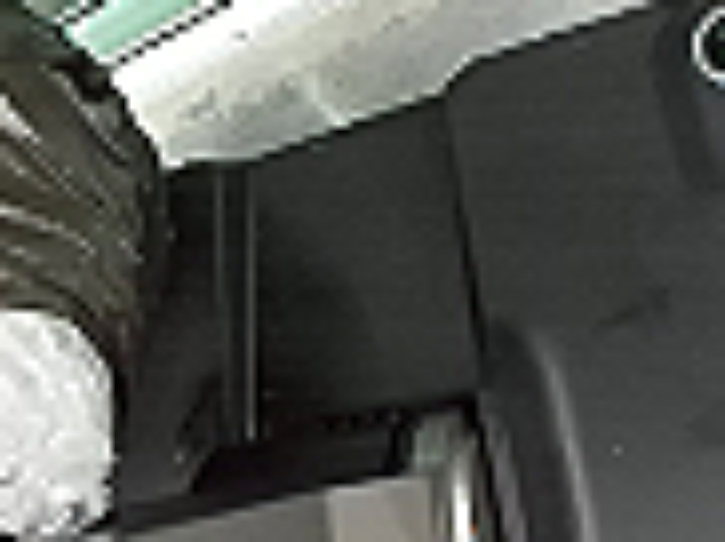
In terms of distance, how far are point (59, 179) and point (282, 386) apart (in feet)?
0.84

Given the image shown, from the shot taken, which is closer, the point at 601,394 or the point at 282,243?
the point at 601,394

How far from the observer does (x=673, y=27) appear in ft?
1.42

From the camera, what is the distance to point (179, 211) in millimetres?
599

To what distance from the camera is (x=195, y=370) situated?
56.2 cm

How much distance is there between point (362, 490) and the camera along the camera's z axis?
28.2cm

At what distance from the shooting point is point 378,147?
567 millimetres

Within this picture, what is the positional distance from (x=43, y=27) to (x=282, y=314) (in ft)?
0.90

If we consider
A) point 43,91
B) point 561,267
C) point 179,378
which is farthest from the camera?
point 179,378

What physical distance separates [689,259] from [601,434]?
0.368 feet

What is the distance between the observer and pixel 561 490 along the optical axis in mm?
425

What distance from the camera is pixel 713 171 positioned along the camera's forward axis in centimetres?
42.6

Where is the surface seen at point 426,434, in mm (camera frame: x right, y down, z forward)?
(40, 104, 460)

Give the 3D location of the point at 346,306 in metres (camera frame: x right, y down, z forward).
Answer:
(-0.013, 0.028, 0.553)

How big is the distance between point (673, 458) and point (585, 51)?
0.25 meters

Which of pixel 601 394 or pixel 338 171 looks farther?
pixel 338 171

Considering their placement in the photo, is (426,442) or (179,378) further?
(179,378)

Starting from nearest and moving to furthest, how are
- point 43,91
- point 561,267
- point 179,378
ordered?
1. point 43,91
2. point 561,267
3. point 179,378

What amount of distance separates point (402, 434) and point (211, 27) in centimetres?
66.7

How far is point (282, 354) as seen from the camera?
0.57 meters

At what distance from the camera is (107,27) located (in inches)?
39.13

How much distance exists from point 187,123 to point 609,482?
2.286 ft

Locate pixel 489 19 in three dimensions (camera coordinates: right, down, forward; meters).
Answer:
(0.128, -0.257, 0.750)
